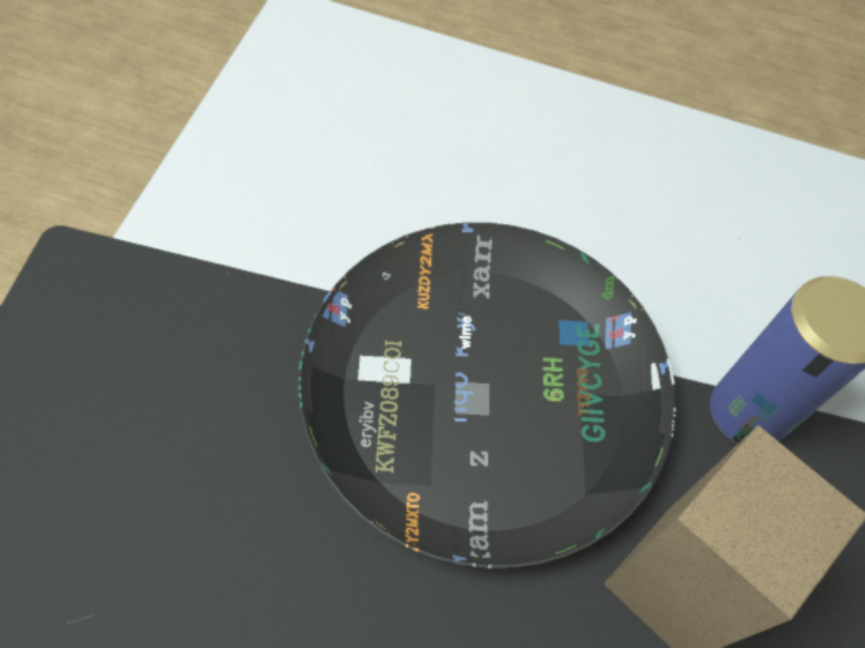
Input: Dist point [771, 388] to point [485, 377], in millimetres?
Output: Roughly 174 mm
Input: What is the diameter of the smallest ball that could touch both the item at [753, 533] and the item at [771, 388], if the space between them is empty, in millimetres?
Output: Roughly 64 mm
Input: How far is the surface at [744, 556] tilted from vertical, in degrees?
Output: Roughly 90 deg
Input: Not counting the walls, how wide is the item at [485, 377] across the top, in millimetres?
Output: Roughly 233 mm
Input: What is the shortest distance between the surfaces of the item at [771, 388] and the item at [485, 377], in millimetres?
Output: Roughly 32 mm
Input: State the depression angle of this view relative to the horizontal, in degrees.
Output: Roughly 61 deg
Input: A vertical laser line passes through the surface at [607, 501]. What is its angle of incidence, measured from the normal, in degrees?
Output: Roughly 40 deg
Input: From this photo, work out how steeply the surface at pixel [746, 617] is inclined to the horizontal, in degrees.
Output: Roughly 90 deg
